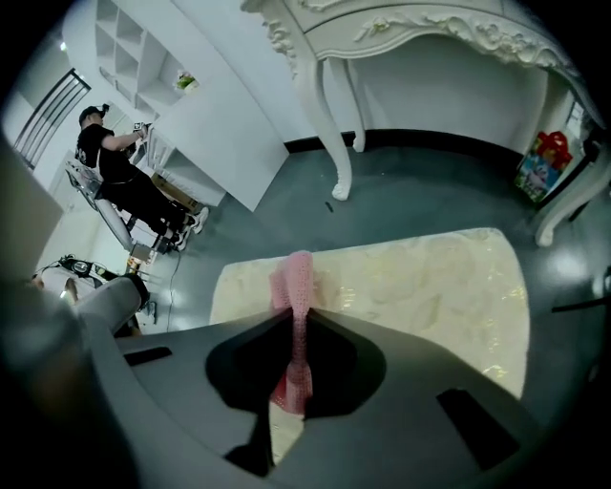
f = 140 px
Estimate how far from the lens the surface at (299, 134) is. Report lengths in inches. Its depth is about 34.5 inches.
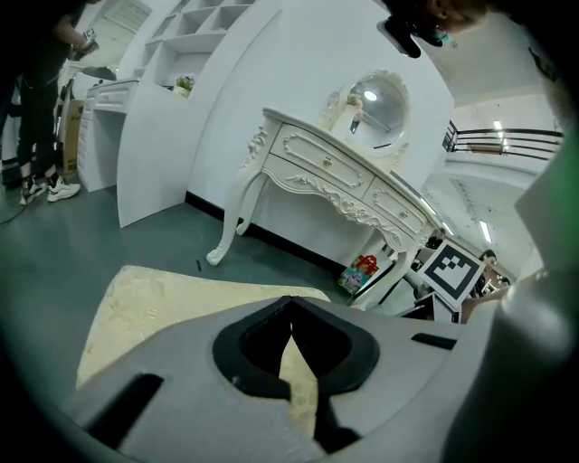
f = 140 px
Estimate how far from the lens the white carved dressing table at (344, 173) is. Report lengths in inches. Its depth is about 18.2 inches.
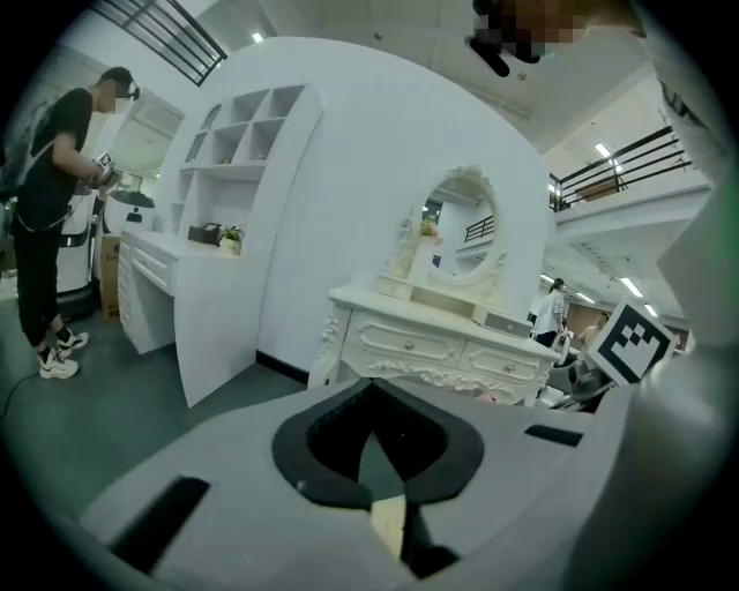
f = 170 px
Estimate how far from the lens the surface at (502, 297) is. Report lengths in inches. Its depth is about 34.0 inches.
